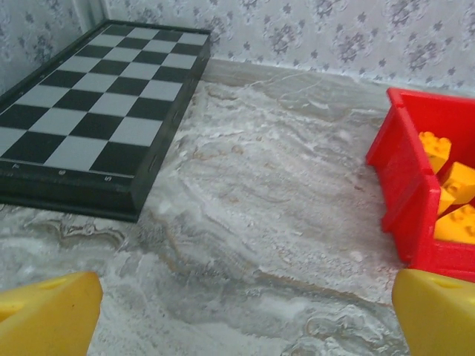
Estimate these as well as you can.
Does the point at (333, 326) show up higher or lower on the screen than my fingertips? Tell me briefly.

In the image, the point at (333, 326) appears lower than the fingertips.

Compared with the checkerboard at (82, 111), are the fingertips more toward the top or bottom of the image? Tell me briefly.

The fingertips are closer to the bottom edge than the checkerboard at (82, 111).

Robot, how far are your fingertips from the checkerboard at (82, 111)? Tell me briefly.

It measures 28.6 centimetres.

